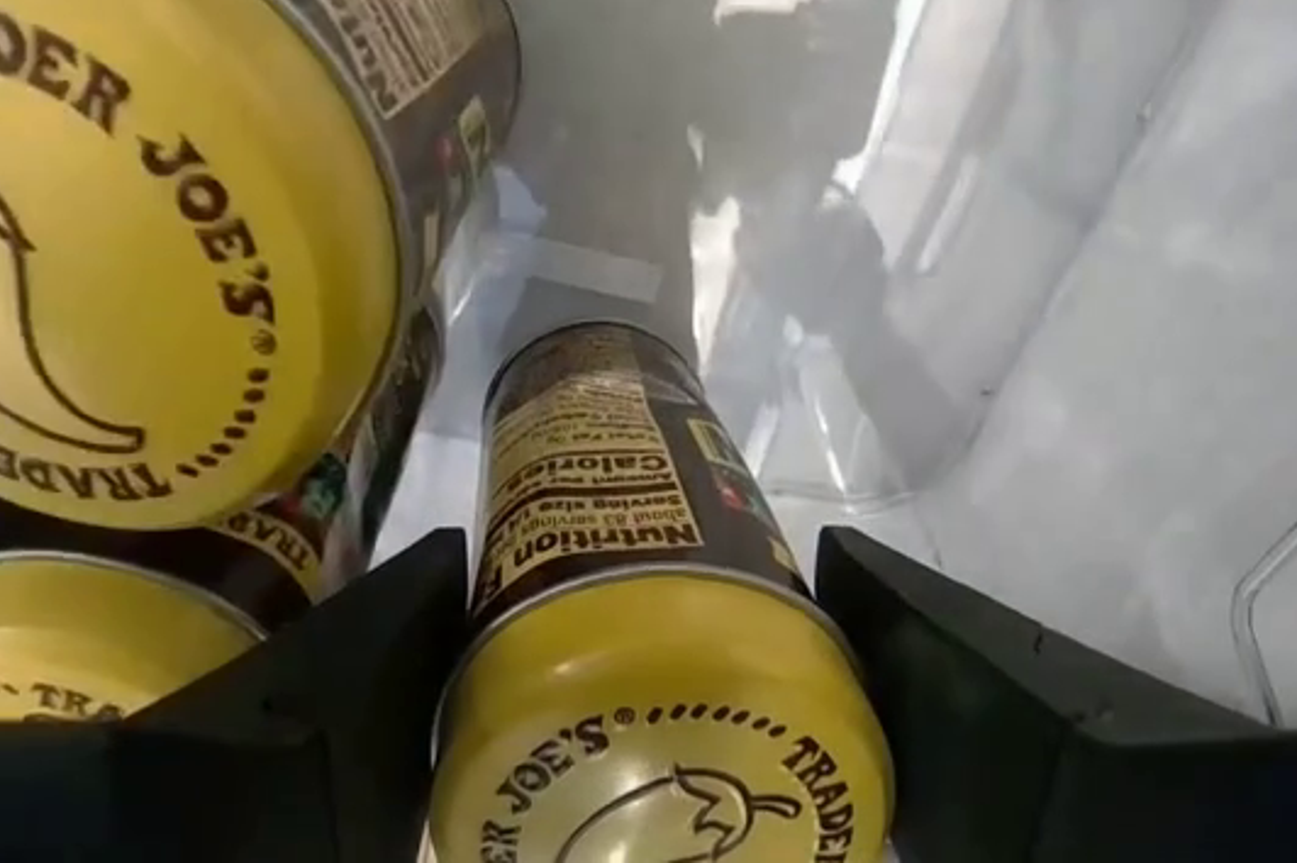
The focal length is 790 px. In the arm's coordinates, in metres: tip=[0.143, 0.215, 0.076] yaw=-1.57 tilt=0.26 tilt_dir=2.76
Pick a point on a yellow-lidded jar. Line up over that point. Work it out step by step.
Yellow-lidded jar: at (630, 644)
Going straight down, the gripper lands at: (655, 369)
Error right in the picture ≈ -0.002 m
Error up in the picture ≈ 0.021 m (measured in the arm's xy plane; from this camera angle, the point appears below the landing spot)
Picture right, in the arm's axes = (cos(yaw), sin(yaw)) = (cos(-1.57), sin(-1.57)) = (0.001, -1.000)
Picture up, in the arm's axes = (-sin(yaw), cos(yaw)) = (1.000, 0.001)
Move = error right · picture right + error up · picture up = -0.002 · (0.001, -1.000) + 0.021 · (1.000, 0.001) = (0.021, 0.002) m
Target = tip + move = (0.143, 0.215) + (0.021, 0.002) = (0.164, 0.217) m
Distance to move = √(0.021² + 0.002²) = 0.021 m
Lined up to begin with (within 0.02 m)? 0.021 ≥ 0.02, so no
